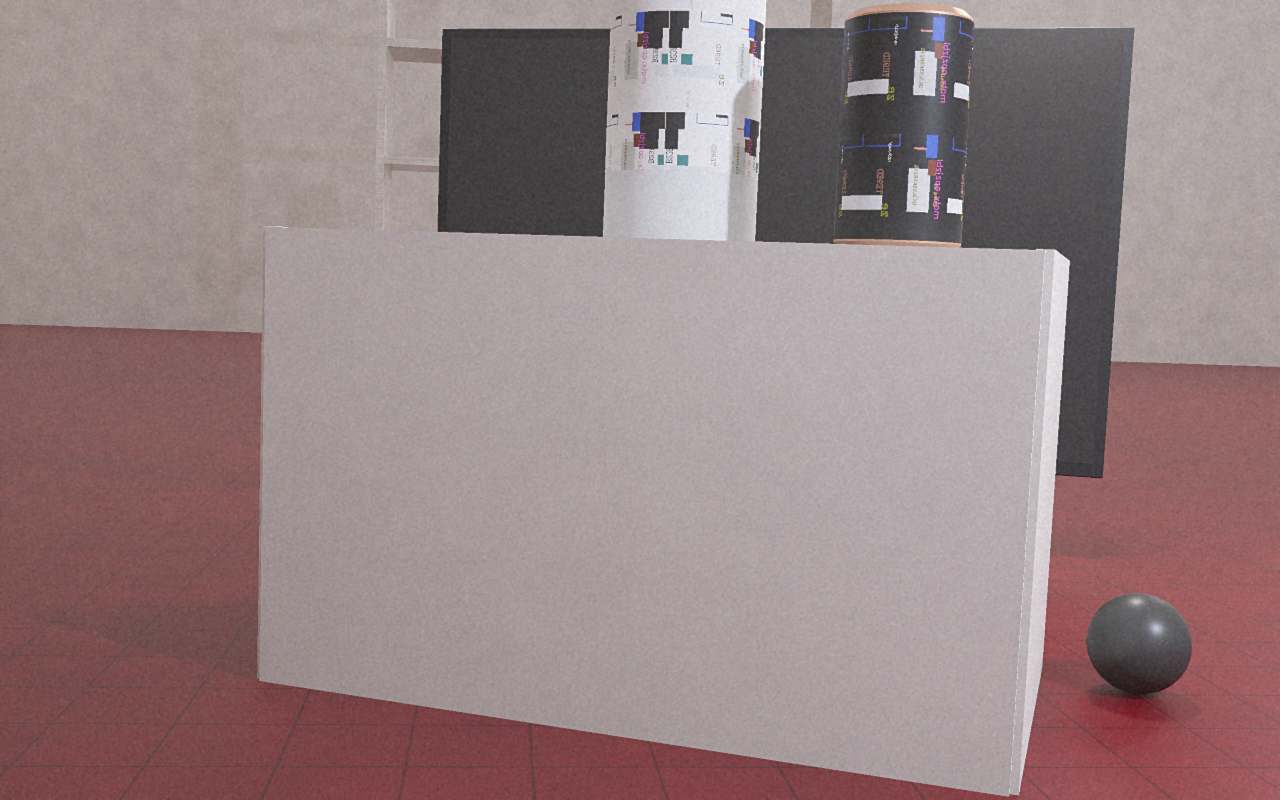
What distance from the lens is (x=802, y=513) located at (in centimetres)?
63.4

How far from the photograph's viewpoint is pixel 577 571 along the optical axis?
0.673 meters

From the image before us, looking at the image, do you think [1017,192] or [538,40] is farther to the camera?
[538,40]

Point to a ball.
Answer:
[1139, 643]

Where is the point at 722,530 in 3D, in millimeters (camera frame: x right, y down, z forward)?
(39, 62, 647)

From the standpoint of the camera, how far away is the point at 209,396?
2.236 m

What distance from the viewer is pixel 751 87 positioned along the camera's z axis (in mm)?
760

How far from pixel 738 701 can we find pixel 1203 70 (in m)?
4.394

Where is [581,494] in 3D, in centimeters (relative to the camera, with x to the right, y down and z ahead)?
(-2.9, 4.6, 66.9)

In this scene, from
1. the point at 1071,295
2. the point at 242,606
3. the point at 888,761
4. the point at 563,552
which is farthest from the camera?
the point at 1071,295

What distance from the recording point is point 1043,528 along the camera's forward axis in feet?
2.259

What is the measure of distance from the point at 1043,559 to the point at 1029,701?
0.086 m

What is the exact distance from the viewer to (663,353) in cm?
65.0

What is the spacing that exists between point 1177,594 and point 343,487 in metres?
0.659

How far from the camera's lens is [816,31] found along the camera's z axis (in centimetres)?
117.7

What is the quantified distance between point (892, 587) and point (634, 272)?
19.0cm

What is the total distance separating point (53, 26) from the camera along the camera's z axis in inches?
161.35
